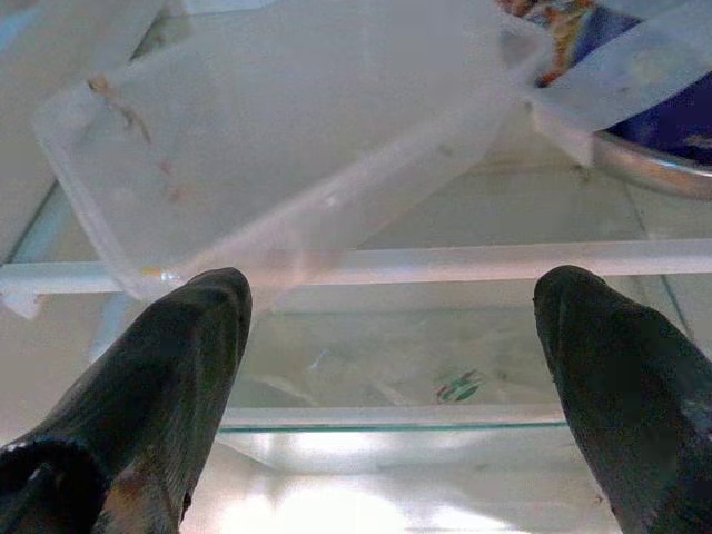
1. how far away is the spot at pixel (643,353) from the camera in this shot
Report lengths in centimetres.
roughly 6 cm
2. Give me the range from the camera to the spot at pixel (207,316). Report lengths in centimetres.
roughly 7 cm
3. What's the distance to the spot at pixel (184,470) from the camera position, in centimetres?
roughly 7 cm
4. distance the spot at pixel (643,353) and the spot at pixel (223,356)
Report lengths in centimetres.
roughly 7 cm
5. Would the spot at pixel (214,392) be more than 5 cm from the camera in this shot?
yes
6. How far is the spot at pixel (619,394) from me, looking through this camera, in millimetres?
roughly 70 mm
